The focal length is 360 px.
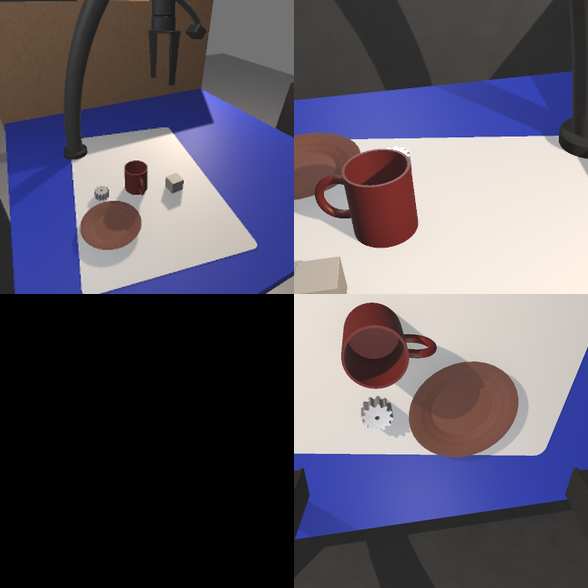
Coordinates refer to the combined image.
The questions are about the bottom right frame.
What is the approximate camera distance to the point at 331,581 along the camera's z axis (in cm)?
73.1

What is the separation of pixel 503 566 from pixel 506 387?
0.421 meters

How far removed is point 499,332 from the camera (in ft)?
1.565

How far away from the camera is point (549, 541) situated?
31.79 inches

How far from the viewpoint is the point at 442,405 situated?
523 mm

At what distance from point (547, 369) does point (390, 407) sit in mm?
234

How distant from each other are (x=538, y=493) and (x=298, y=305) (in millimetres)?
520

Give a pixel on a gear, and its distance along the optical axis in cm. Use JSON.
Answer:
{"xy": [377, 413], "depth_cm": 48.8}

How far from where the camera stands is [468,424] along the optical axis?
0.553 meters

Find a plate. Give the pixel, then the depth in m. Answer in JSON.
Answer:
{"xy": [463, 409], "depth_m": 0.535}

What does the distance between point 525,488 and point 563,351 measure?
0.270 m

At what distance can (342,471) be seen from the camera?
56.9 cm

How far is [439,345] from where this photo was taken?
472 millimetres

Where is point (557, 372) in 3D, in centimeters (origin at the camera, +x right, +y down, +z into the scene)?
(17.1, -10.1, 53.2)

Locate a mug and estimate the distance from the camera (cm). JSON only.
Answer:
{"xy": [378, 347], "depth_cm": 45.3}

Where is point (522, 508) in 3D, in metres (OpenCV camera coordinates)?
(0.199, 0.166, 0.884)

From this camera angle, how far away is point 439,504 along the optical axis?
65.9 cm
